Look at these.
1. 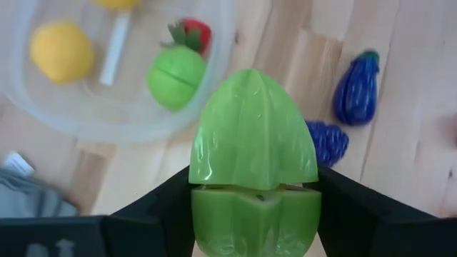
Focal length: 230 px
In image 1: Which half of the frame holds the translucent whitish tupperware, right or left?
Left

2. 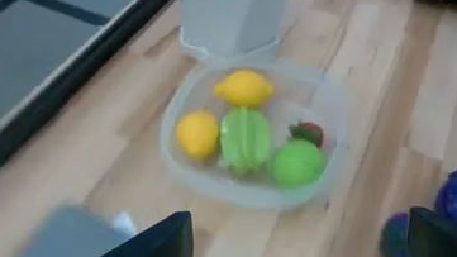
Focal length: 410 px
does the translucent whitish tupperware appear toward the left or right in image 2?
Right

